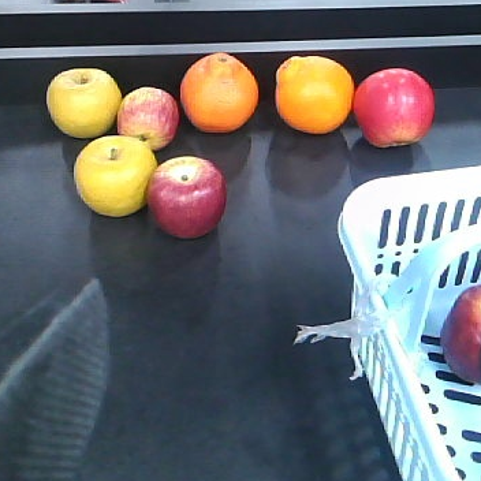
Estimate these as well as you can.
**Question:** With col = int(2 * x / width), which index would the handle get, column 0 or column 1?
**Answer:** column 1

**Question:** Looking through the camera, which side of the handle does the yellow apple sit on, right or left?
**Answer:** left

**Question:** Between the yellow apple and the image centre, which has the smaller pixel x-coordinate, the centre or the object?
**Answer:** the object

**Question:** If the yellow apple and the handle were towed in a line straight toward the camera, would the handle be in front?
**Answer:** yes

